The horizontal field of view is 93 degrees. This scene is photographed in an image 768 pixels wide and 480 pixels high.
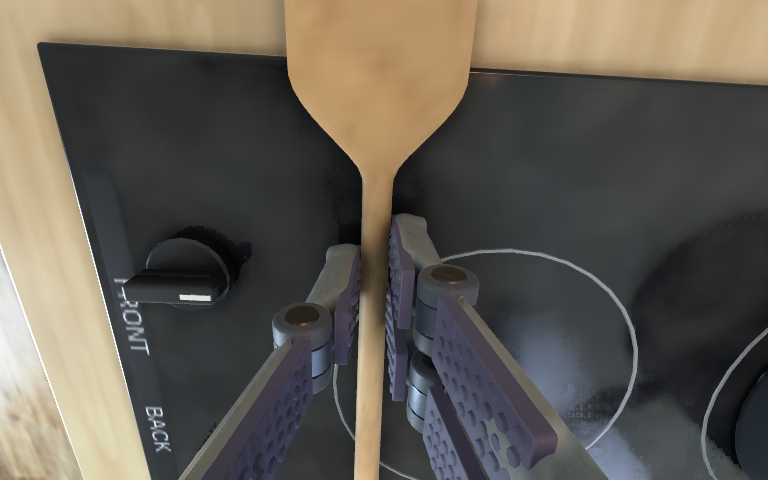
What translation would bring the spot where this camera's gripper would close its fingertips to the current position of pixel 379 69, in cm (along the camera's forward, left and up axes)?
(-1.6, -0.2, 7.0)

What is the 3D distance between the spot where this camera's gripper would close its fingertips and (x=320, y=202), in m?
0.04

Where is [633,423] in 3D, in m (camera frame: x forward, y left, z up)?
(0.194, -0.133, -0.098)

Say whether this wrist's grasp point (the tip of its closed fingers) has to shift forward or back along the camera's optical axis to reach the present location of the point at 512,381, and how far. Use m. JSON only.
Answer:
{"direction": "back", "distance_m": 0.072}

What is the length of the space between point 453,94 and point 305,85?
48 millimetres

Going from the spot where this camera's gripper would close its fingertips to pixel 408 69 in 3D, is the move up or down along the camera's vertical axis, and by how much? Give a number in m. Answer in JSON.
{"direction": "up", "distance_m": 0.070}

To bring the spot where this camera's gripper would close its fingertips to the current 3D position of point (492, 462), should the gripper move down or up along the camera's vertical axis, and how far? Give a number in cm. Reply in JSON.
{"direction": "down", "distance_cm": 1.9}

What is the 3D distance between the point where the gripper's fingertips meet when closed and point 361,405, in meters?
0.06

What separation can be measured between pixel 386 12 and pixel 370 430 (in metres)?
0.16

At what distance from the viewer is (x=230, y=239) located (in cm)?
15.3

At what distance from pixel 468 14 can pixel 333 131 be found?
5.5 cm

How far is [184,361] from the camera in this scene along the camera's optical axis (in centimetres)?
17.6

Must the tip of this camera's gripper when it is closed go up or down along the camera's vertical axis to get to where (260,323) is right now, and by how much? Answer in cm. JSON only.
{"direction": "down", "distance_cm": 2.2}

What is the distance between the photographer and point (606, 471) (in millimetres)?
207

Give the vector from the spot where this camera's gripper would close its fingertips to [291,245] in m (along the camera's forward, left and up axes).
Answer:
(0.025, 0.036, 0.014)

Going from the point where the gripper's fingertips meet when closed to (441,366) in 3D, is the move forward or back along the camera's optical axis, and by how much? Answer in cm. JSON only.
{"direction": "back", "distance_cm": 4.8}

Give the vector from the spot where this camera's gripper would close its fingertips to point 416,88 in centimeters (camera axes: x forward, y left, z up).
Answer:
(-1.2, -1.4, 6.6)

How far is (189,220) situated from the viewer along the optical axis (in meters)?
0.15

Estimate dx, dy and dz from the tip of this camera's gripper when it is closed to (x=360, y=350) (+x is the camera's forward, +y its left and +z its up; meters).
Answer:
(0.021, 0.006, -0.029)

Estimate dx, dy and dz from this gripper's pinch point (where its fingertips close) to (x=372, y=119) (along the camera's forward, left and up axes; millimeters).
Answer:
(-11, 0, 56)
